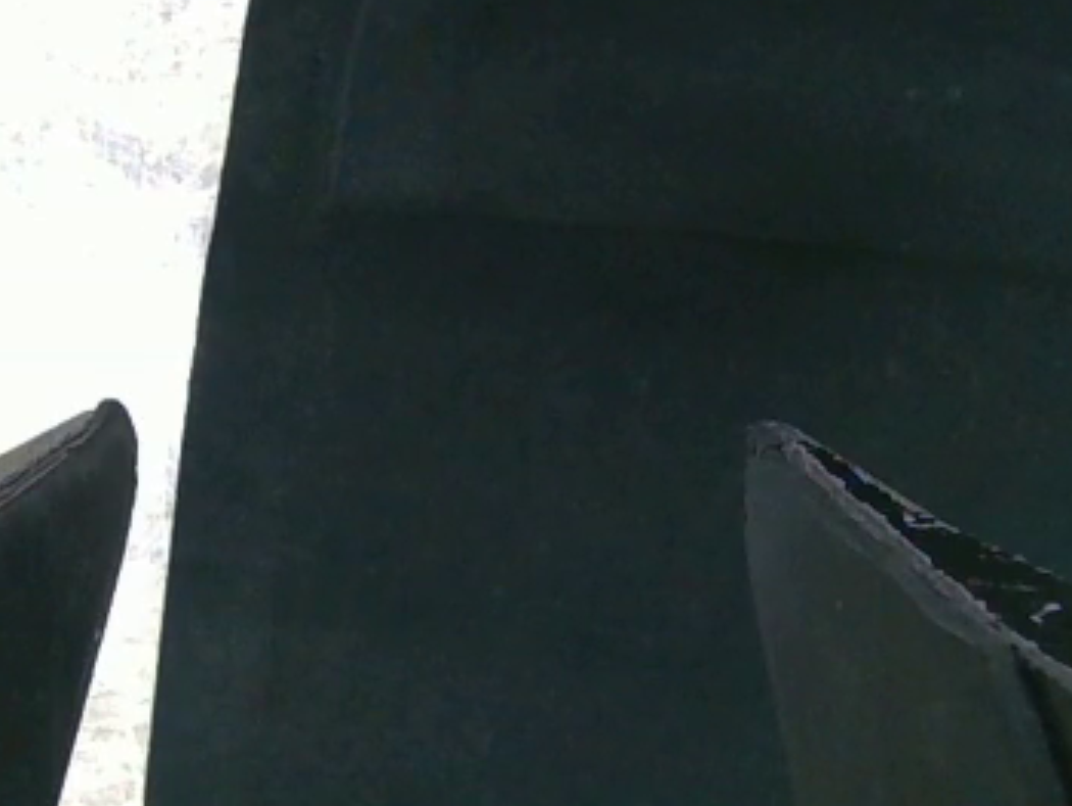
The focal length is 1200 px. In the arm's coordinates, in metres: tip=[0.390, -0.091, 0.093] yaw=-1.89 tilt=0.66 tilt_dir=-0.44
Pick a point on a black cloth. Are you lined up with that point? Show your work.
Black cloth: pixel (871, 4)
Going straight down, the gripper lands at: (416, 303)
Gap right in the image ≈ 0.080 m
Gap up in the image ≈ 0.055 m
Image right, in the arm's axes = (cos(yaw), sin(yaw)) = (cos(-1.89), sin(-1.89)) = (-0.314, -0.949)
Image up, in the arm's axes = (-sin(yaw), cos(yaw)) = (0.949, -0.314)
Move = gap right · image right + gap up · image up = 0.080 · (-0.314, -0.949) + 0.055 · (0.949, -0.314) = (0.027, -0.093) m
New position = tip + move = (0.390, -0.091) + (0.027, -0.093) = (0.417, -0.184) m
Distance to move = √(0.027² + (-0.093)²) = 0.097 m
Lined up (within 0.02 m)? 0.097 ≥ 0.02, so no
